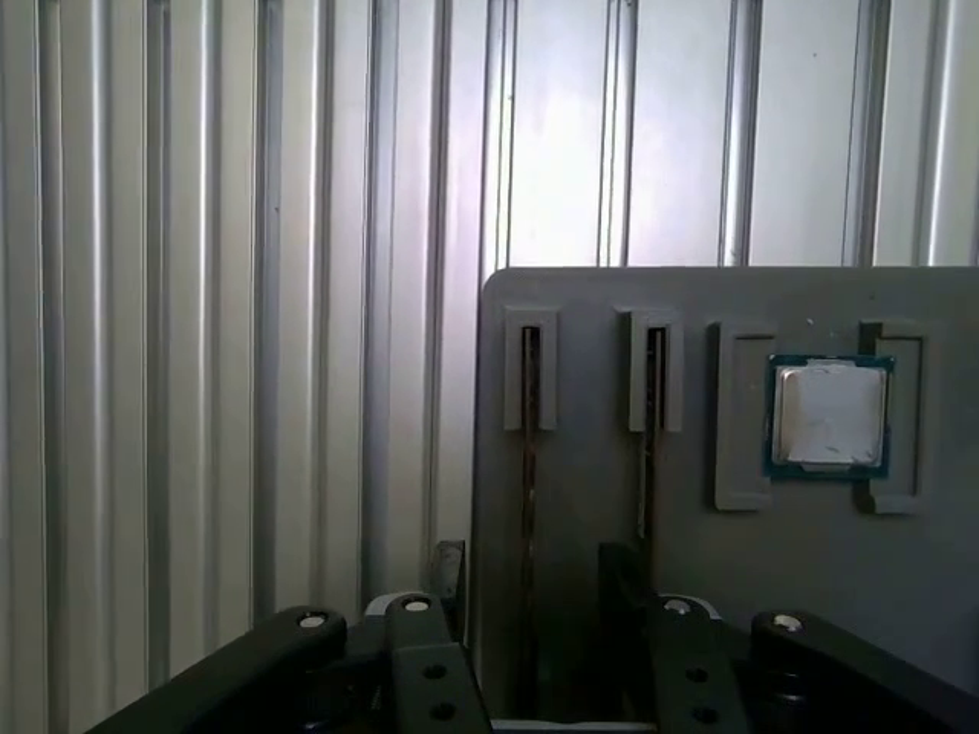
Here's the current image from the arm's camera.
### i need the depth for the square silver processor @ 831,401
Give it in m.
0.178

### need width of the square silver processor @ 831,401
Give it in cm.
3.3

